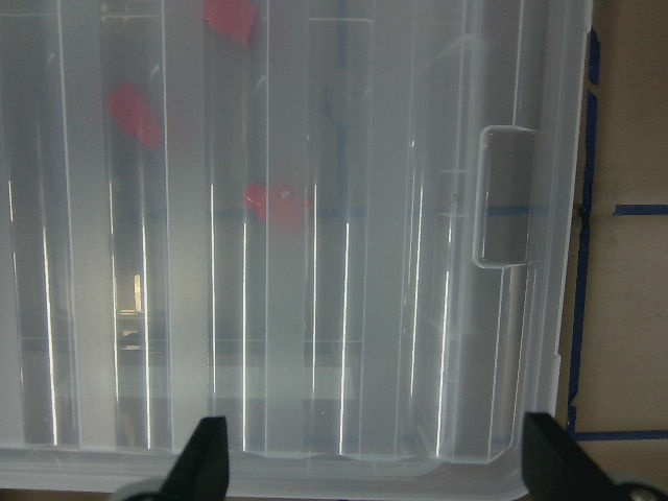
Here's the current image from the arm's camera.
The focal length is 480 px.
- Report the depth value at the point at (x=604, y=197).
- 47.4 cm.
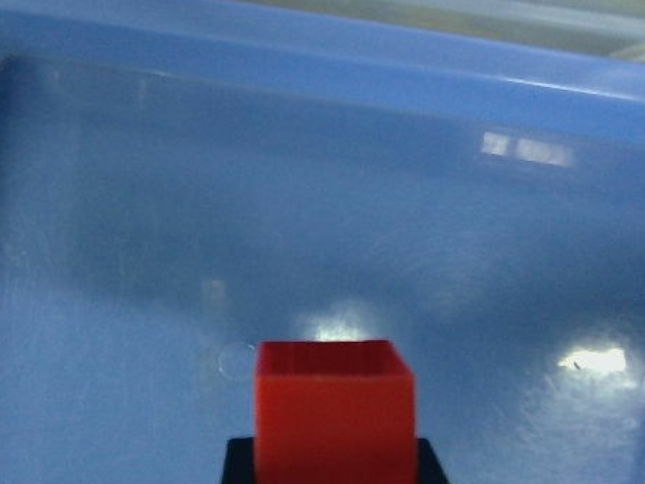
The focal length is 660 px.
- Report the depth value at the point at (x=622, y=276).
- 27.0 cm.
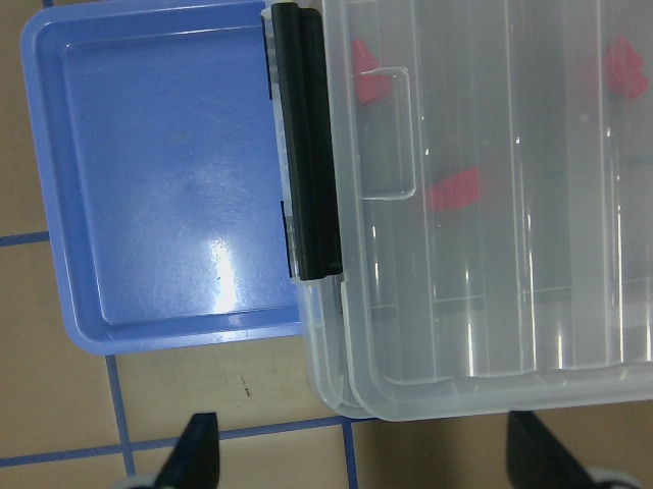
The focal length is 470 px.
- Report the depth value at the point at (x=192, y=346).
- 49.5 cm.
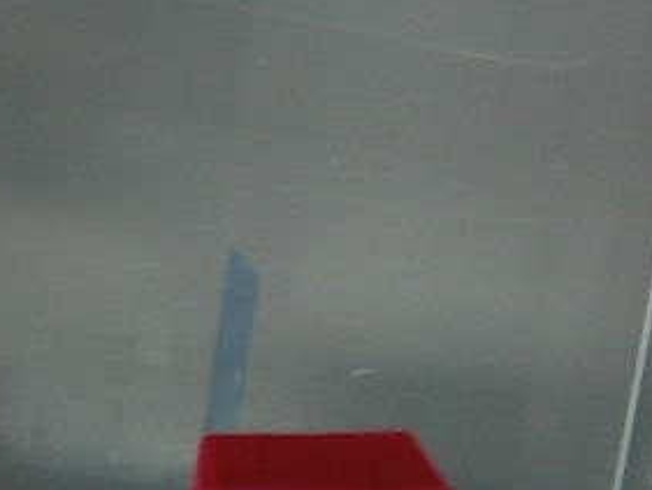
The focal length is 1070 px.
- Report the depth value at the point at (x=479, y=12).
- 31.1 cm.
